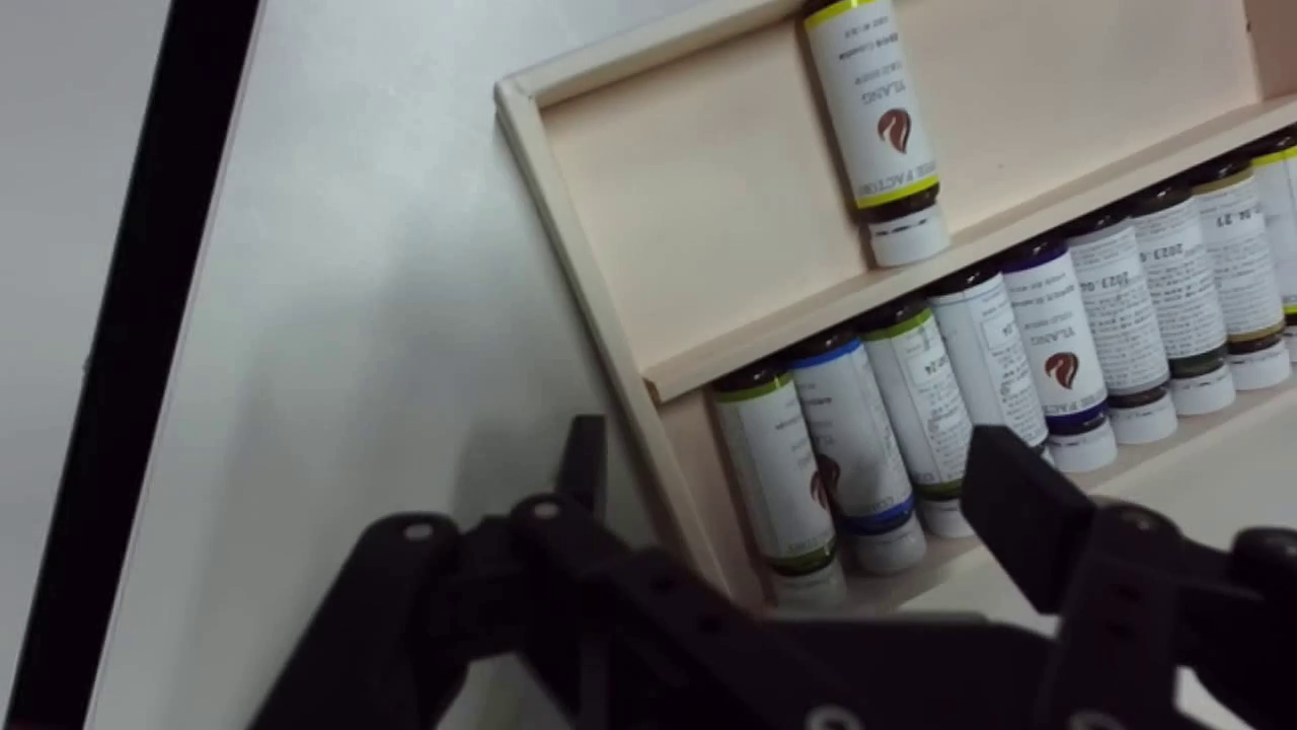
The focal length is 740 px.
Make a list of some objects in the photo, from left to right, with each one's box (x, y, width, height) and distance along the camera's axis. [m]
- wooden box: [495, 0, 802, 609], 0.223 m
- small labeled bottle: [713, 362, 133, 245], 0.221 m
- small labeled bottle: [788, 327, 138, 248], 0.219 m
- small labeled bottle: [804, 0, 145, 267], 0.213 m
- small labeled bottle: [858, 299, 116, 238], 0.221 m
- small labeled bottle: [927, 262, 123, 198], 0.229 m
- small labeled bottle: [1000, 234, 118, 238], 0.230 m
- small labeled bottle: [1066, 206, 111, 238], 0.235 m
- small labeled bottle: [1131, 180, 104, 236], 0.242 m
- small labeled bottle: [1186, 154, 105, 236], 0.243 m

